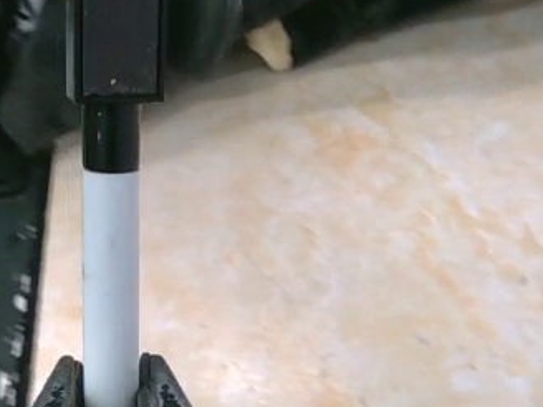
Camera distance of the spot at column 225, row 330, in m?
0.428

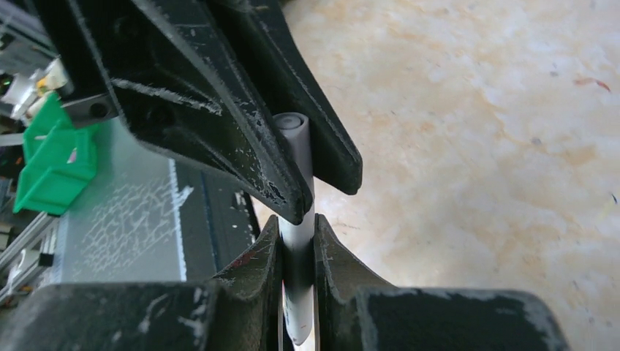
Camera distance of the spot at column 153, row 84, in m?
0.098

